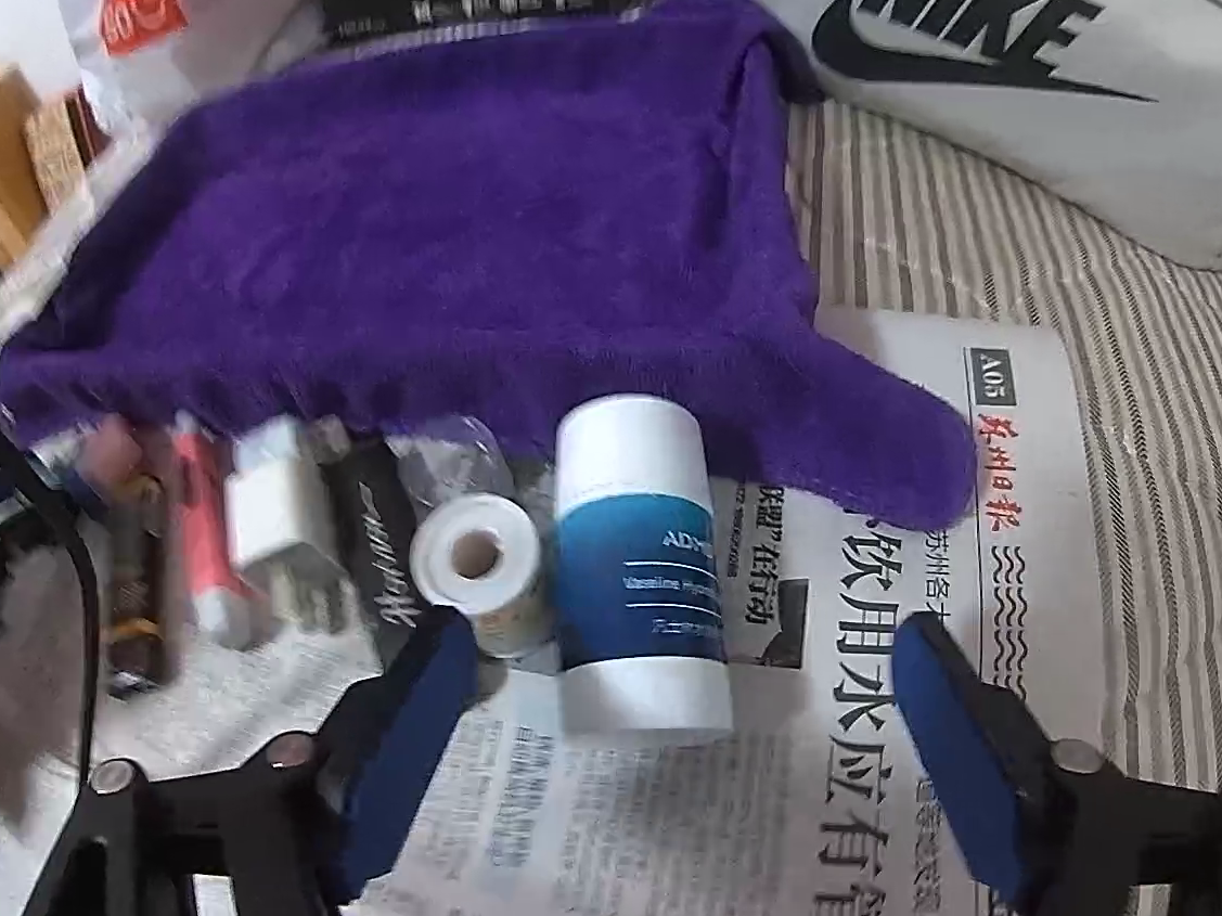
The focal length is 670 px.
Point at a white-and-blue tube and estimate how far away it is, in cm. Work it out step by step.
Position in the image: (643, 573)
Endpoints: (551, 576), (714, 561)
Apparent size = √((714 − 551)² + (576 − 561)²) = 164 px
Real size ≈ 3.4 cm
Depth = focal length × real size / apparent size = 670 × 3.4 / 164 = 13.9 cm
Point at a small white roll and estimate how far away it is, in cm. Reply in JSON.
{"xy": [480, 563], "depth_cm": 14.6}
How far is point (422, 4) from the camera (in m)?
0.35
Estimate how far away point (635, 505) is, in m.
0.14
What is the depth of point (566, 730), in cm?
12.5
